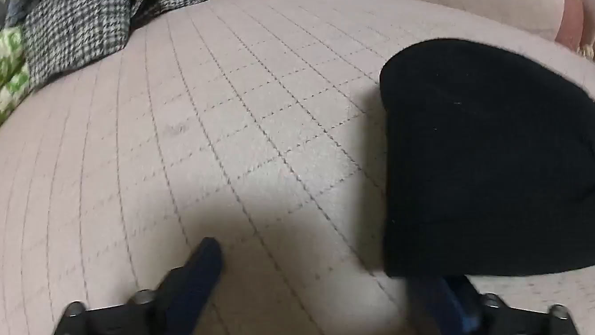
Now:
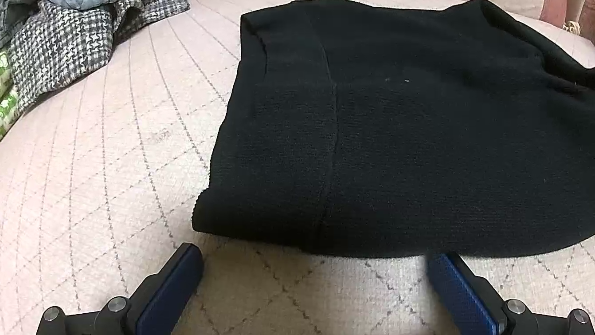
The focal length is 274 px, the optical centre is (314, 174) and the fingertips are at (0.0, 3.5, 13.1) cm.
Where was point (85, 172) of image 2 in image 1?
[97, 159]
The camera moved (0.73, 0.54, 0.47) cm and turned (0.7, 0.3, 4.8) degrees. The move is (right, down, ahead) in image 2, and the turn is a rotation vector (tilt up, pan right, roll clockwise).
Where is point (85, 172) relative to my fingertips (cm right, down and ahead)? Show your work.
Match in image 1: (97, 159)
Lens distortion: too large to triangulate
Depth by eye: about 14.6 cm
Right of the camera: about -16.5 cm
Down from the camera: about -0.1 cm
Offset = (right, down, depth) - fingertips = (-16.5, -0.1, 14.6) - (0.0, 3.5, 13.1) = (-16.5, -3.6, 1.5) cm
Between the fingers? no
